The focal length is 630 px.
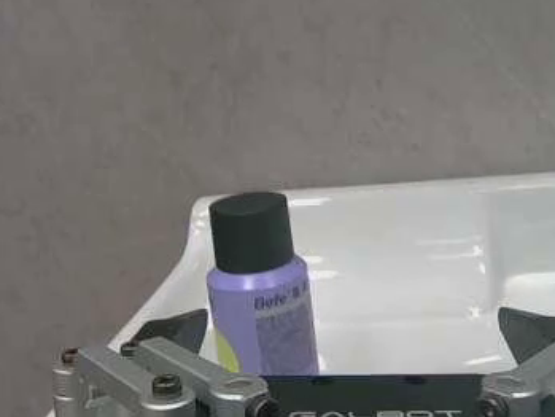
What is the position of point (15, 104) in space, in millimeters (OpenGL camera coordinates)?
(-205, 82, -503)

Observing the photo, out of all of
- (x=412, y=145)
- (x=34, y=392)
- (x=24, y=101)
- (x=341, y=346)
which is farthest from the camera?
(x=34, y=392)

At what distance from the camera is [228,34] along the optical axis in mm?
453

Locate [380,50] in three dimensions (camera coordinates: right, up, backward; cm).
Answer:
(7.3, 11.2, -43.6)

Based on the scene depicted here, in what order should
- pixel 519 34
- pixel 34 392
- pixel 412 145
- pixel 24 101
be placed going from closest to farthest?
pixel 519 34, pixel 412 145, pixel 24 101, pixel 34 392

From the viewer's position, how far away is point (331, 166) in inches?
18.47

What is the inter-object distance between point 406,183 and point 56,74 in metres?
0.280

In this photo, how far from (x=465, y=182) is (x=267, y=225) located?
0.231 meters

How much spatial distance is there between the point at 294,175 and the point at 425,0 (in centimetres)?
15.8

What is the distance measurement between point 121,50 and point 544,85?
1.013 feet

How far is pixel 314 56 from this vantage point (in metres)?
0.446

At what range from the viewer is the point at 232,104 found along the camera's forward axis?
0.469 meters

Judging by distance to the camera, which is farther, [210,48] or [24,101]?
[24,101]

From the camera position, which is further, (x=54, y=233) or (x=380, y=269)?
(x=54, y=233)

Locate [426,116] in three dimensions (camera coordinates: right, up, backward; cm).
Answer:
(10.8, 6.6, -44.4)

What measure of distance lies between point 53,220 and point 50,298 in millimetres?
72

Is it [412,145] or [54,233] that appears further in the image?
[54,233]

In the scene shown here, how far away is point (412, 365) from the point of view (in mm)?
356

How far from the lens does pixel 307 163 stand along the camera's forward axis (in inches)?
18.58

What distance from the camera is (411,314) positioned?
40.0cm

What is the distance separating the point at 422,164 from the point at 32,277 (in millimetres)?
340

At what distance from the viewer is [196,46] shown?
0.461 meters

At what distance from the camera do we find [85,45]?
477 millimetres
